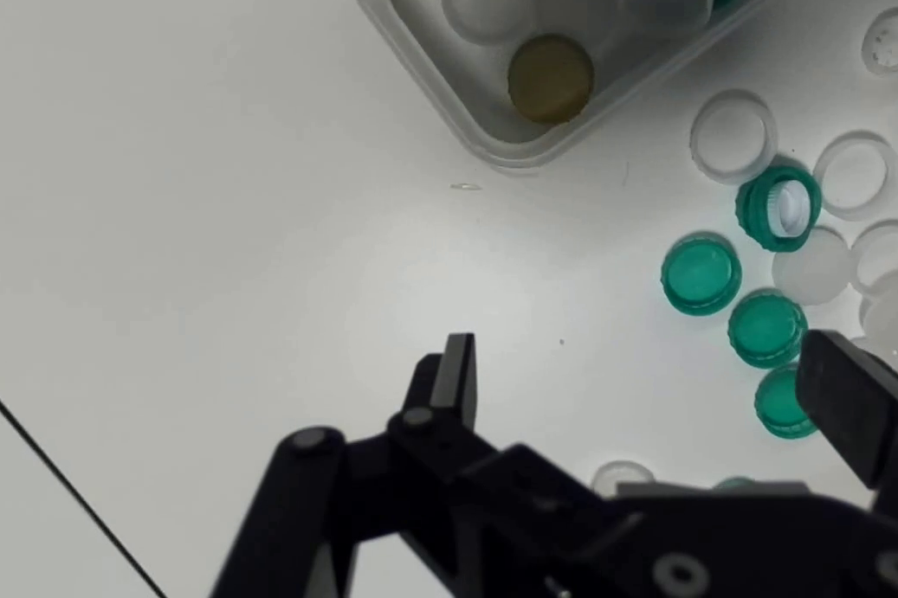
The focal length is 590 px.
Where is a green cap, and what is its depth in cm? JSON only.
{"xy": [702, 274], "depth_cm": 31.2}
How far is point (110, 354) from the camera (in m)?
0.32
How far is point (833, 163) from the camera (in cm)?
29.9
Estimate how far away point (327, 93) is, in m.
0.28
